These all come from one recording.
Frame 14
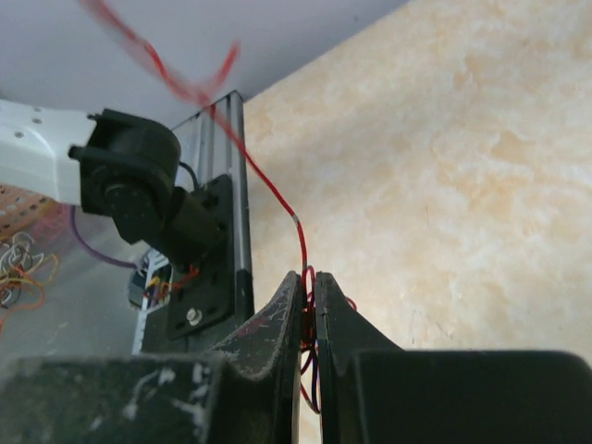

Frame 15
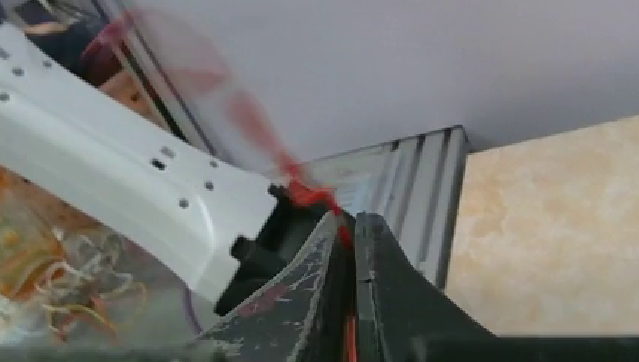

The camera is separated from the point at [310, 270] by 10.7cm.
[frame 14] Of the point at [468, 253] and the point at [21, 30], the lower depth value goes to the point at [468, 253].
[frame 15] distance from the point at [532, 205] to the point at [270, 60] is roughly 31.7cm
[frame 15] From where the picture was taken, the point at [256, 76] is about 70.0cm away.
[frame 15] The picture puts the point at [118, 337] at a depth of 63.3cm.
